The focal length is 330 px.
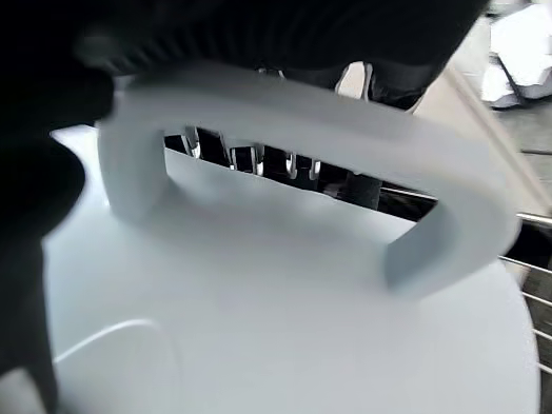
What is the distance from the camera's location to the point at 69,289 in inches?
3.57

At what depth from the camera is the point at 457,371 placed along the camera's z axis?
10.1 cm

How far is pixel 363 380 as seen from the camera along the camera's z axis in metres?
0.094

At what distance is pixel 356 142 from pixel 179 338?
0.226ft

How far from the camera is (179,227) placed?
0.328ft

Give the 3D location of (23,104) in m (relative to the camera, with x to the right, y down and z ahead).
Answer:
(-0.036, -0.015, 0.047)

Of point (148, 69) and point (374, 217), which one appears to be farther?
point (374, 217)

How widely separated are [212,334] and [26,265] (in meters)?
0.048

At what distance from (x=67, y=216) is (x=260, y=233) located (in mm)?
53

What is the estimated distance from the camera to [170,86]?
0.060m

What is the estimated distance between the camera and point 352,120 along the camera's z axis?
6.4 centimetres

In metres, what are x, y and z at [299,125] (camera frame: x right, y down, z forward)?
(0.004, -0.015, 0.063)

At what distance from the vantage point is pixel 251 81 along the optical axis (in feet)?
0.203

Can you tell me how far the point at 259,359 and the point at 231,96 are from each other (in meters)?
0.069

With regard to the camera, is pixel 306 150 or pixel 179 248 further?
pixel 179 248

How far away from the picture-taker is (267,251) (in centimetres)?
10.1

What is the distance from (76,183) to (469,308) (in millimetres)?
115

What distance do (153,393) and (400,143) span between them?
85mm

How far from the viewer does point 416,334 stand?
0.102 metres

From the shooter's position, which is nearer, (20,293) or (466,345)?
(20,293)

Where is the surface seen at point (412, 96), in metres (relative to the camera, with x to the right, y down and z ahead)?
(0.036, -0.029, 0.088)
